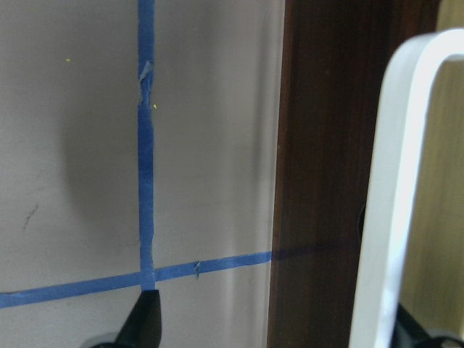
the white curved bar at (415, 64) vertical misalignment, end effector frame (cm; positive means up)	10.1
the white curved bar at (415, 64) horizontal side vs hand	right
